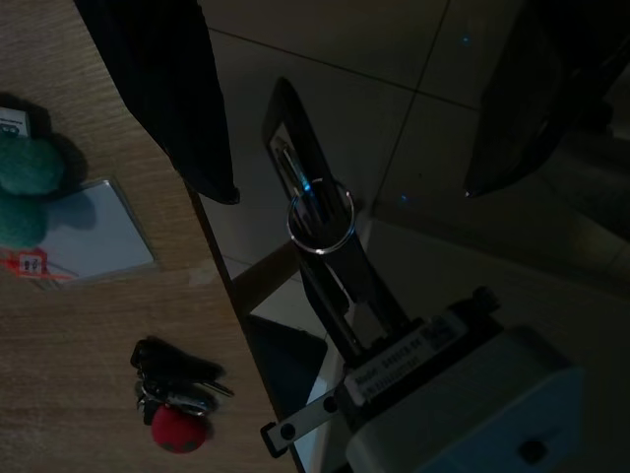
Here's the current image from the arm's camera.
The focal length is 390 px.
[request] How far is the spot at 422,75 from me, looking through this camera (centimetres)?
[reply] 79.6 cm.
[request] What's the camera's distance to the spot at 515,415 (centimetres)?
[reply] 8.6 cm.
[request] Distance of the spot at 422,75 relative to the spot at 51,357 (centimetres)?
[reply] 78.0 cm.
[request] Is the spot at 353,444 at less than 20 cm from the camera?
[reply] Yes.
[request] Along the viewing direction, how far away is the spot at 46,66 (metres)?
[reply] 0.193 m.
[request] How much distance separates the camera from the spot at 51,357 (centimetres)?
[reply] 31.0 cm.
